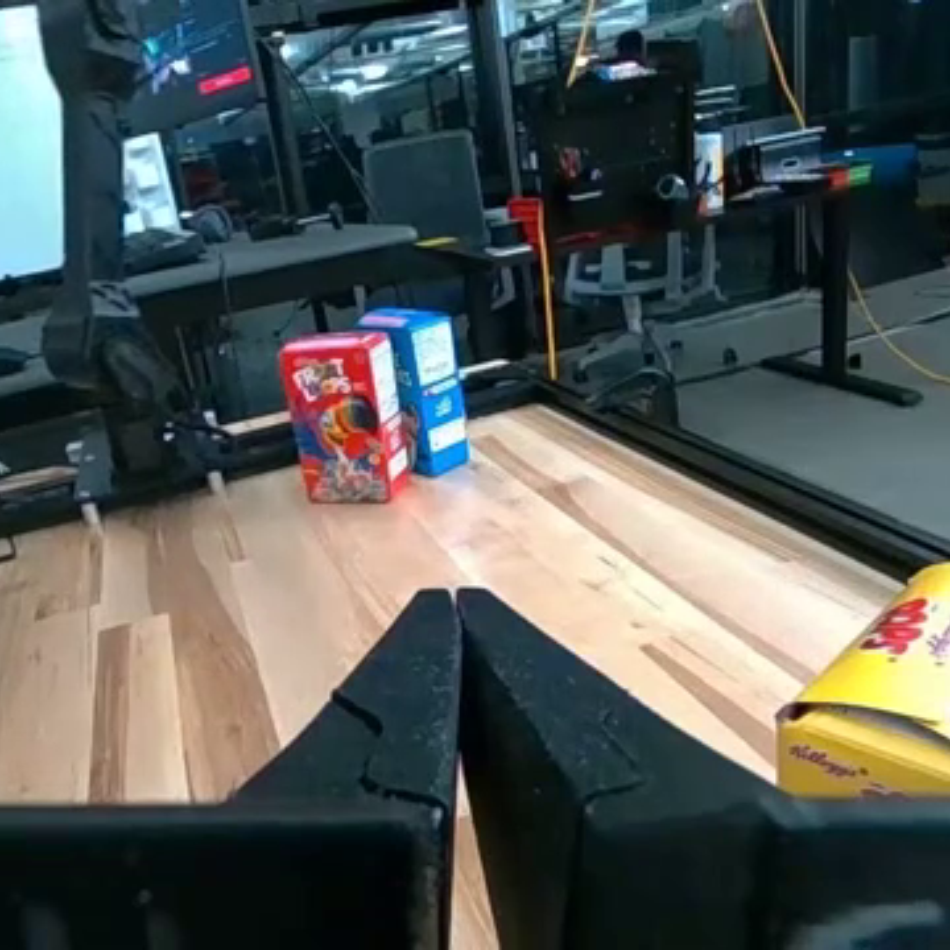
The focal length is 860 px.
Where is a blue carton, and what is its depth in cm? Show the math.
Position in the image: (420, 331)
Endpoints: (399, 310), (458, 462)
Size in pixels = √((458 - 399)² + (462 - 310)²) = 163 px
True size ≈ 13.1 cm
Depth = focal length × true size / size in pixels = 860 × 13.1 / 163 = 69.1 cm
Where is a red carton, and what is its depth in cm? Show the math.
Position in the image: (339, 365)
Endpoints: (331, 333), (357, 500)
Size in pixels = √((357 - 331)² + (500 - 333)²) = 169 px
True size ≈ 12.8 cm
Depth = focal length × true size / size in pixels = 860 × 12.8 / 169 = 65.1 cm
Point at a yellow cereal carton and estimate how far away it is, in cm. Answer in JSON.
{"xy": [935, 713], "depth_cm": 16.6}
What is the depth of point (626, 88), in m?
2.25
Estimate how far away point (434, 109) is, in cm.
350.5
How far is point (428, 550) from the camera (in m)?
0.57
